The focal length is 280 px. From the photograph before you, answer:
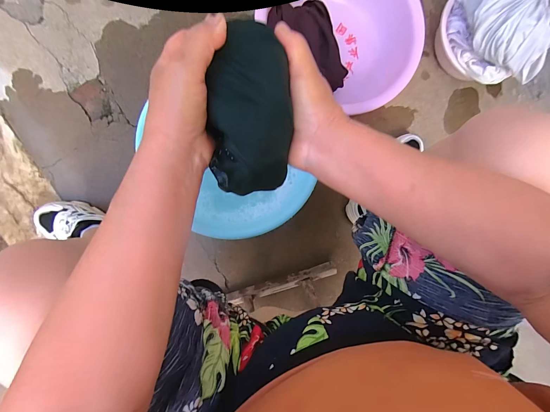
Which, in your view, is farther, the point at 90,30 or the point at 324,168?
the point at 90,30

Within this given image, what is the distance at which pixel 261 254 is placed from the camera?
64.8cm

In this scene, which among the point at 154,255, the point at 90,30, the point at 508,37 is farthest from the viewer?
the point at 90,30

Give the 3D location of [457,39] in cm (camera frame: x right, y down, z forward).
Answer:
(39.3, -35.8, 59.7)

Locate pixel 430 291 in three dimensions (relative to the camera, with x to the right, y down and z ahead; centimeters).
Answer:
(16.0, 8.8, 28.5)

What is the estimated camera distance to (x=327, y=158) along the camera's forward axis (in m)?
0.232

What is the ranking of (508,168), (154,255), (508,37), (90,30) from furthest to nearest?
(90,30)
(508,37)
(508,168)
(154,255)

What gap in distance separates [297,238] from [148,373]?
0.510m

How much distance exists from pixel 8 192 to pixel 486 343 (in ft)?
3.086

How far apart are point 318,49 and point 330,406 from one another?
57.3 cm

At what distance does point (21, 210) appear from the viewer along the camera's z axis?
0.668m

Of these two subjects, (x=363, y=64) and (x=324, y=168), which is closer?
(x=324, y=168)

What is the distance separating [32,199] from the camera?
2.151 ft

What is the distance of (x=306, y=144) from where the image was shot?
235mm

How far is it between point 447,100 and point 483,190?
2.047 feet

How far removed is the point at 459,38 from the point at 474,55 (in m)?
0.049

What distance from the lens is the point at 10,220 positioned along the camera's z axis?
670mm

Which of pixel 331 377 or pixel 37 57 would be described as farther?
pixel 37 57

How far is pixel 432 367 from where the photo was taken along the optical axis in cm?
19.8

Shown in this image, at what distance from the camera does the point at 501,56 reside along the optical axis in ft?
1.785

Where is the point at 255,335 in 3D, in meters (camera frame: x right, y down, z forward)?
(-0.024, 0.157, 0.336)

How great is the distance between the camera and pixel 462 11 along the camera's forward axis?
1.935 feet

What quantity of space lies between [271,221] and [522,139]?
0.407 meters
